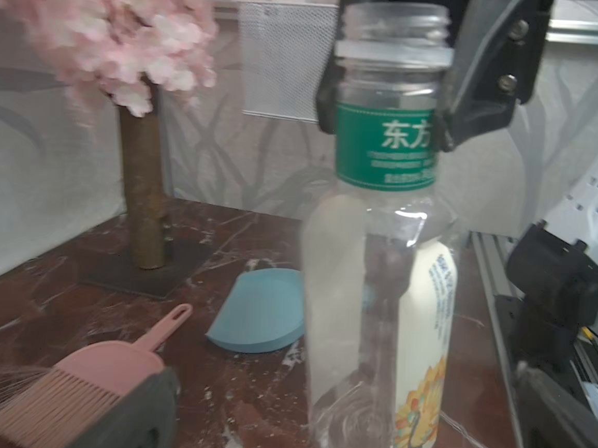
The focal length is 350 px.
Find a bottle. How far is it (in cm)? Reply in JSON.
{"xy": [381, 238], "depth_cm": 12.4}
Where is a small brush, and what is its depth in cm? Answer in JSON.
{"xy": [43, 419], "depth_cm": 32.1}
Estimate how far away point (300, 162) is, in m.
0.786
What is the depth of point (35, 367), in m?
0.378
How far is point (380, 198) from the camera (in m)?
0.124
